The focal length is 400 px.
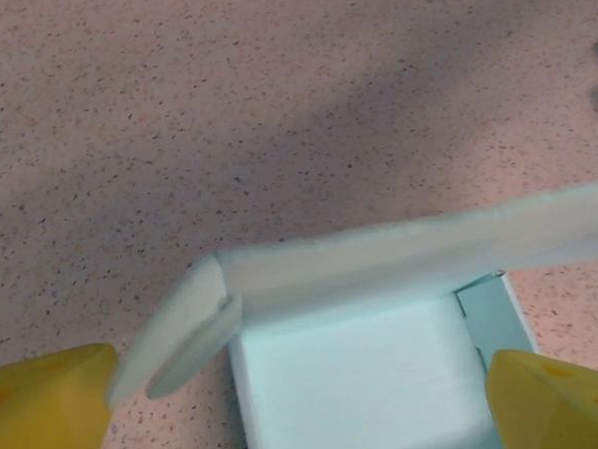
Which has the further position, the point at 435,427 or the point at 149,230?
the point at 149,230

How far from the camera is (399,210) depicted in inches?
10.79

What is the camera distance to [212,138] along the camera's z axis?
280 mm

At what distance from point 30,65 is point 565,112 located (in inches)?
16.39

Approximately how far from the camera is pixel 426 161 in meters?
0.290

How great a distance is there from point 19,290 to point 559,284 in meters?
0.344

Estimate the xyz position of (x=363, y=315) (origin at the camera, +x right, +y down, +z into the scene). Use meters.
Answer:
(0.040, 0.056, 0.243)

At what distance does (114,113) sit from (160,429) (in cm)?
21.0

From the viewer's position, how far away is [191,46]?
0.306 m

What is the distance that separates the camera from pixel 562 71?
0.335 m

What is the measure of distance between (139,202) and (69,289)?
0.219 ft

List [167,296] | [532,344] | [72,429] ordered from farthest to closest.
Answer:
1. [167,296]
2. [532,344]
3. [72,429]

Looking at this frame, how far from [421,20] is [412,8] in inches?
0.60

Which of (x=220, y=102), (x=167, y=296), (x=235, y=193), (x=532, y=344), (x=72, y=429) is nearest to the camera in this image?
(x=72, y=429)

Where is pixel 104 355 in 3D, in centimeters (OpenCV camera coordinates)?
(-4.4, 2.9, 8.8)

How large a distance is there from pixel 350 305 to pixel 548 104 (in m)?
0.246

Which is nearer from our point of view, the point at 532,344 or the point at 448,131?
the point at 532,344

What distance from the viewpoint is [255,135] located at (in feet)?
0.931

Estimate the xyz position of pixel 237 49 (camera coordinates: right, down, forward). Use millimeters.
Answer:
(-49, -138, 310)

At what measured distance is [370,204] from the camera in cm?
27.3

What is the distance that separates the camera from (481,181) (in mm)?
288

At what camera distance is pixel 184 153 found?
27.3 centimetres

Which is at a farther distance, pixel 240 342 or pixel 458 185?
pixel 458 185
